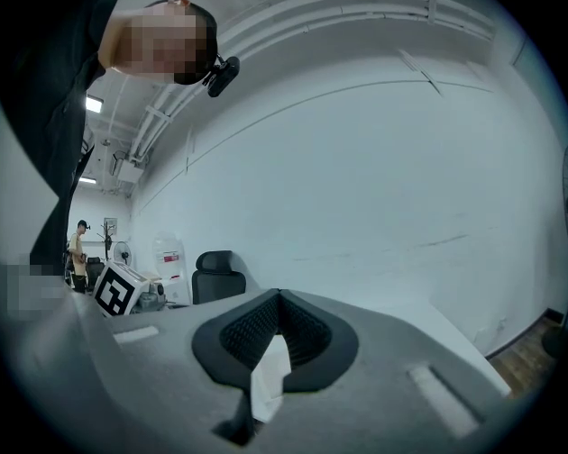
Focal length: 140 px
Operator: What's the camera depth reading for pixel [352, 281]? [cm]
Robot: 63.6 cm or so.
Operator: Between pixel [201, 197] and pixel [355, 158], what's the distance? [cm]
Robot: Just about 127.5 cm.
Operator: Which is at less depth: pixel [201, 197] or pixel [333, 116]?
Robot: The closer one is pixel [333, 116].
